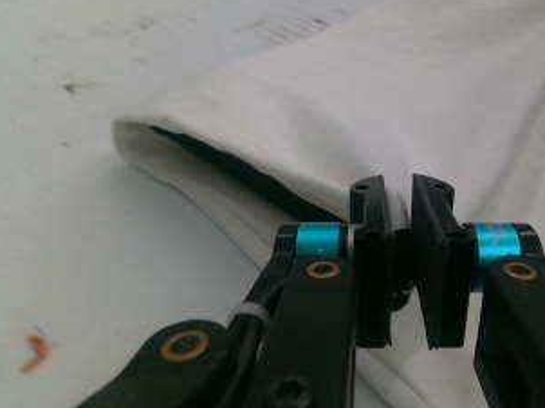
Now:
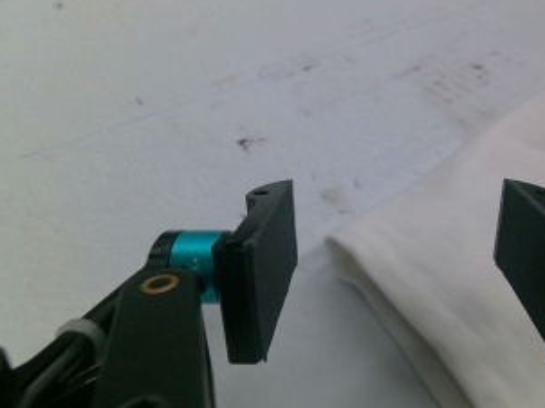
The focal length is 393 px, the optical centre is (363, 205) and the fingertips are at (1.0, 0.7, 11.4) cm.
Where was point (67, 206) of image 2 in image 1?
out of view
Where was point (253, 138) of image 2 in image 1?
[82, 83]
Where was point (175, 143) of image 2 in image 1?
out of view
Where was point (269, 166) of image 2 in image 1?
[99, 105]
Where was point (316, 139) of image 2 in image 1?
[151, 82]
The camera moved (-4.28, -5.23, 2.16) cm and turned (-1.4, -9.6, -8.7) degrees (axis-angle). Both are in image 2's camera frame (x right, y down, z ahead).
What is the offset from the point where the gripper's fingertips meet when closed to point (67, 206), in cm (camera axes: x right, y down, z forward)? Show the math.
Same point in image 1: out of view, so can't triangulate
Depth ≈ 15.3 cm
Right of the camera = (x - centre x) × depth / focal length = (67 - 363) × 15.3 / 393 = -11.5 cm
Down from the camera = (y - centre y) × depth / focal length = (206 - 205) × 15.3 / 393 = 0.0 cm
From the fingertips = (right, down, depth) - fingertips = (-11.5, 0.0, 15.3) - (1.0, 0.7, 11.4) = (-12.5, -0.7, 3.9) cm
Would closing now pinch that exact spot? no
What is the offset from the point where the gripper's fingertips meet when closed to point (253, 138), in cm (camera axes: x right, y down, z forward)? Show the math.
Same point in image 1: (82, 83)
Lens distortion: small
With the camera's turn undone = (82, 83) rotated by (1.4, 9.6, 8.7) degrees = (189, 51)
Shift in y = 51 - 138 = -87 px
Pixels from centre = 51 - 205 = -154 px
Depth = (focal length × move down - pixels from centre × move ahead) / shift = (393 × (-5.23) - (-154) × 2.16) / (-87) = (-2055.39 - (-332.64)) / (-87) = -1722.75 / (-87) = 19.8 cm
Right of the camera = (x - centre x) × depth / focal length = (253 - 363) × 19.8 / 393 = -5.5 cm
Down from the camera = (y - centre y) × depth / focal length = (138 - 205) × 19.8 / 393 = -3.4 cm
From the fingertips = (right, down, depth) - fingertips = (-5.5, -3.4, 19.8) - (1.0, 0.7, 11.4) = (-6.5, -4.1, 8.4) cm
Would closing now pinch that exact spot? no
